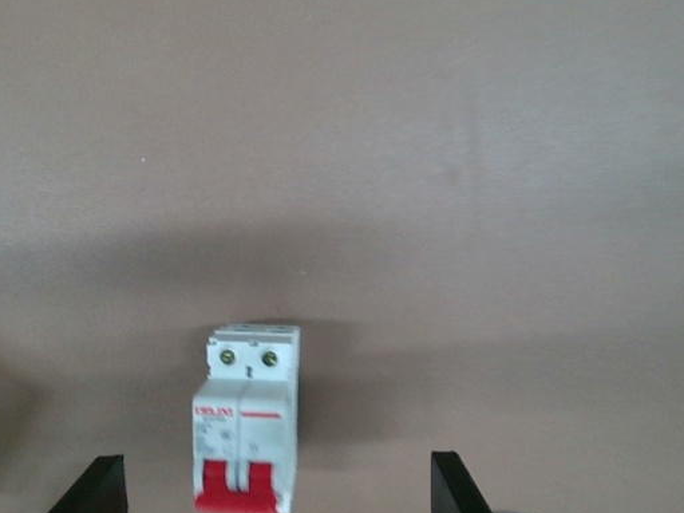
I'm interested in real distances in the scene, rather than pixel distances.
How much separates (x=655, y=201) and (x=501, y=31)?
107 mm

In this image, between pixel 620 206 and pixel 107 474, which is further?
pixel 620 206

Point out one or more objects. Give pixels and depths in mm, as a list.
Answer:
- circuit breaker (245, 419): 195 mm

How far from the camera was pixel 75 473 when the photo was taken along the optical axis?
0.264 metres

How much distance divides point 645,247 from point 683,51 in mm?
89

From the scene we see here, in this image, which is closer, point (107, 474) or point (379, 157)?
point (107, 474)

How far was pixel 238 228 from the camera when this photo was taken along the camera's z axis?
252 mm

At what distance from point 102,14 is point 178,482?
0.780 feet

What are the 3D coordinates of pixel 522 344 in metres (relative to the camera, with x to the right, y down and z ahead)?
(0.088, 0.044, 0.258)

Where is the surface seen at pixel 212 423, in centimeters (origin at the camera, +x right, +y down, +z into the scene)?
(-5.0, 6.5, 19.5)

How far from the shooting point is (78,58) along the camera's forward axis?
244 millimetres

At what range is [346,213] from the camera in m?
0.251

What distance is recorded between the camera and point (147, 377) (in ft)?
0.851

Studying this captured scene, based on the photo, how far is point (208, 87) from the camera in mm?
245

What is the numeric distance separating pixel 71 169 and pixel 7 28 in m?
0.073

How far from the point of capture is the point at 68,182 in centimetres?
24.9

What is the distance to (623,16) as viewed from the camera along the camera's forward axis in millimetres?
243
